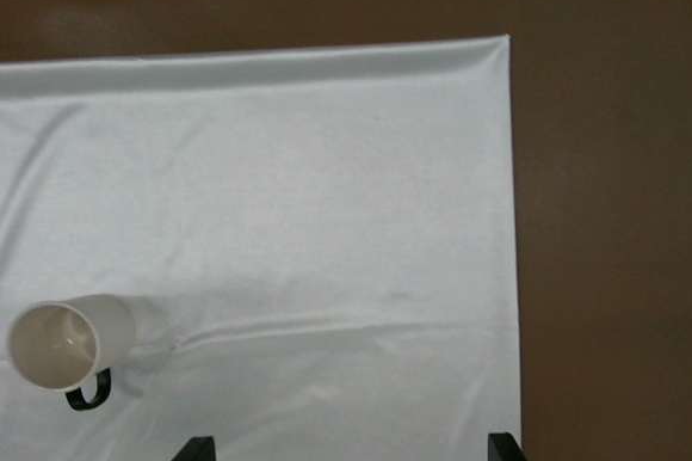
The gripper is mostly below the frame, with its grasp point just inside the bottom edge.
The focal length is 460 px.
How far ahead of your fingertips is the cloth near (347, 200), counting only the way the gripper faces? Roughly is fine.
I'd say 40 centimeters.
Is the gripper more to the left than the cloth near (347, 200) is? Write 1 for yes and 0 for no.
0
